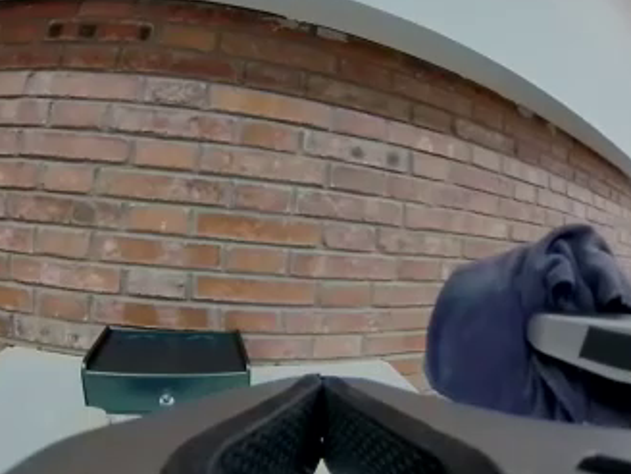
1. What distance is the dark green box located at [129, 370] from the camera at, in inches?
13.6
